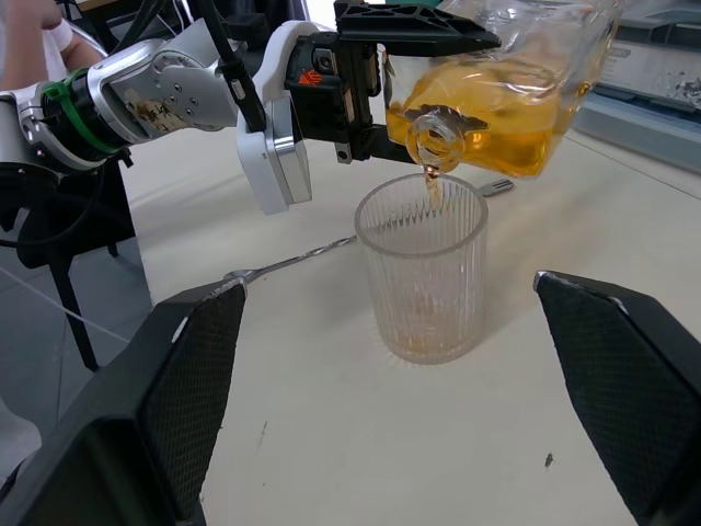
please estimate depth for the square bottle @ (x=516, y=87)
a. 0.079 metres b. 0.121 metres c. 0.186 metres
c.
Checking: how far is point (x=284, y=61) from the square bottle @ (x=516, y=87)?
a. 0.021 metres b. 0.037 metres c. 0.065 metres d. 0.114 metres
d.
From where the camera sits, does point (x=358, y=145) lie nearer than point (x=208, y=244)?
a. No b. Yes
b.
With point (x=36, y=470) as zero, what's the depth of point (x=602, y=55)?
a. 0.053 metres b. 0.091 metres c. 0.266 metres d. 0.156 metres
d.
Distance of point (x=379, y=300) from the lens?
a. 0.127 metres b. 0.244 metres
b.
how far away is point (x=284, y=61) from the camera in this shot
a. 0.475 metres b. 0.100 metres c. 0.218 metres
c.
